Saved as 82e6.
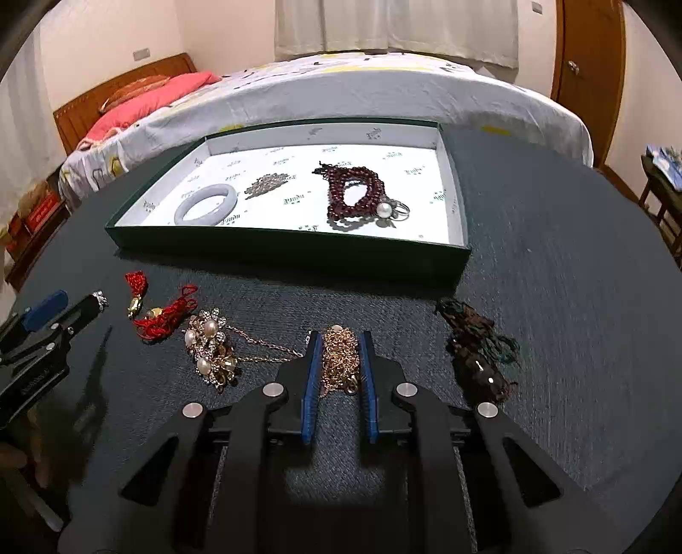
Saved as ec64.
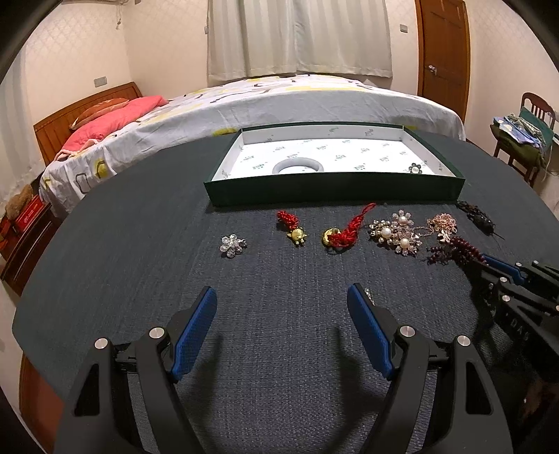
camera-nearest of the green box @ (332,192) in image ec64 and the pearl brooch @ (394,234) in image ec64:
the pearl brooch
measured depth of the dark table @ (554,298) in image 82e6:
132 mm
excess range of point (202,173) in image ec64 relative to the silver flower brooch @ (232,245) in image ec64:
146 mm
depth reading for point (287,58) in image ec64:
1359 mm
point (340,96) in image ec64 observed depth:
504 mm
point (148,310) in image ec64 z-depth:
151 mm
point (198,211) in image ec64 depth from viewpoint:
247 mm
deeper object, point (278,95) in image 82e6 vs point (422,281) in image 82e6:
point (278,95) in image 82e6
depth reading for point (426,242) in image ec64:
175 mm
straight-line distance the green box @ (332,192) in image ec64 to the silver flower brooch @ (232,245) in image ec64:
119 mm
